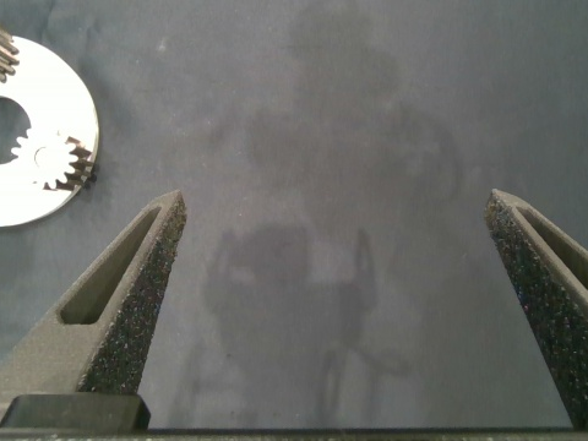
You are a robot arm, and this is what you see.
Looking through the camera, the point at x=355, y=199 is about 30.6 centimeters away.
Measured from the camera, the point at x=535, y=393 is 31.3 centimeters away.
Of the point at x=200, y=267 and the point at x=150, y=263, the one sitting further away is the point at x=200, y=267.
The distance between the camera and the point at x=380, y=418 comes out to 30.6 centimeters.
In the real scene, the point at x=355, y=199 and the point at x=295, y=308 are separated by 9.5 centimeters, point to point.
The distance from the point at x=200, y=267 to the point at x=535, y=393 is 28.3 centimeters.
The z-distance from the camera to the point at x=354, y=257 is 30.6 centimeters.
